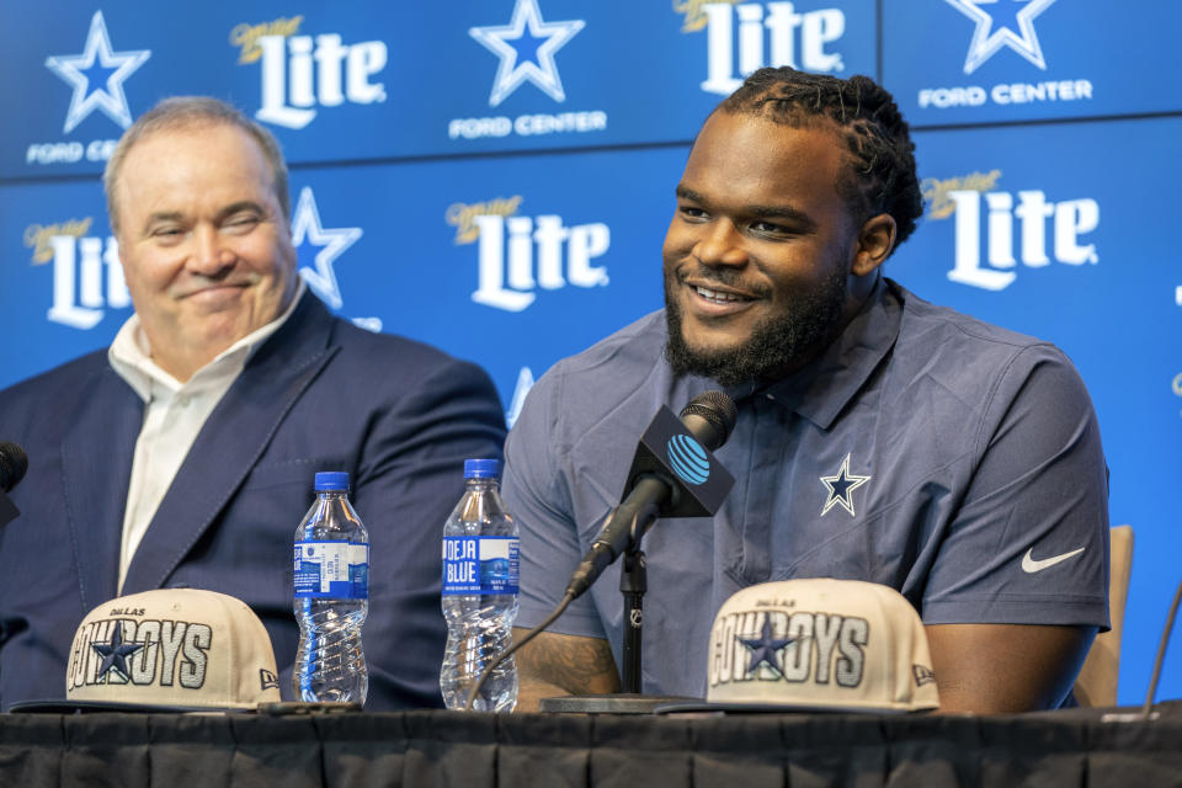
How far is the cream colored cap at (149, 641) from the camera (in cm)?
538.4
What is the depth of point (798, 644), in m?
5.213
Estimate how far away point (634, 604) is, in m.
5.453
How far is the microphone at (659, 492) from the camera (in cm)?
542.7
